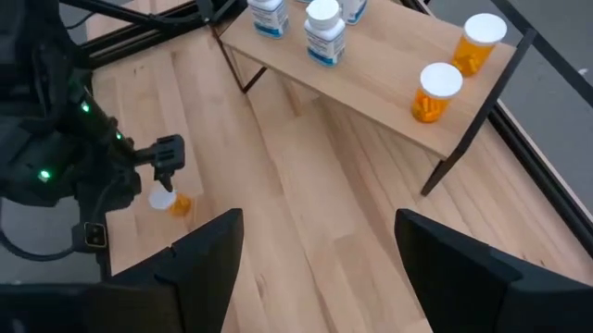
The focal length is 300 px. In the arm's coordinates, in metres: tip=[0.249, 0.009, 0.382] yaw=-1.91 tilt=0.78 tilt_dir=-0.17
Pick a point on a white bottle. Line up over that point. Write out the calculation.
White bottle: at (324, 23)
Spot straight below the gripper: (342, 278)
Offset right in the image ~ 0.000 m
Offset up in the image ~ 0.285 m
Image right, in the arm's axes = (cos(yaw), sin(yaw)) = (cos(-1.91), sin(-1.91)) = (-0.333, -0.943)
Image up, in the arm's axes = (-sin(yaw), cos(yaw)) = (0.943, -0.333)
Move = offset right * image right + offset up * image up = 0.000 * (-0.333, -0.943) + 0.285 * (0.943, -0.333) = (0.269, -0.095) m
New position = tip + move = (0.249, 0.009) + (0.269, -0.095) = (0.518, -0.086) m
Distance to move = sqrt(0.269**2 + (-0.095)**2) = 0.285 m
Lined up already (within 0.02 m)? 0.285 >= 0.02, so no
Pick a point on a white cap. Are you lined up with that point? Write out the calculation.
White cap: at (441, 79)
Spot straight below the gripper: (342, 278)
Offset right in the image ~ 0.125 m
Offset up in the image ~ 0.196 m
Image right, in the arm's axes = (cos(yaw), sin(yaw)) = (cos(-1.91), sin(-1.91)) = (-0.333, -0.943)
Image up, in the arm's axes = (-sin(yaw), cos(yaw)) = (0.943, -0.333)
Move = offset right * image right + offset up * image up = 0.125 * (-0.333, -0.943) + 0.196 * (0.943, -0.333) = (0.143, -0.183) m
New position = tip + move = (0.249, 0.009) + (0.143, -0.183) = (0.392, -0.174) m
Distance to move = sqrt(0.143**2 + (-0.183)**2) = 0.232 m
Lined up (within 0.02 m)? 0.232 >= 0.02, so no
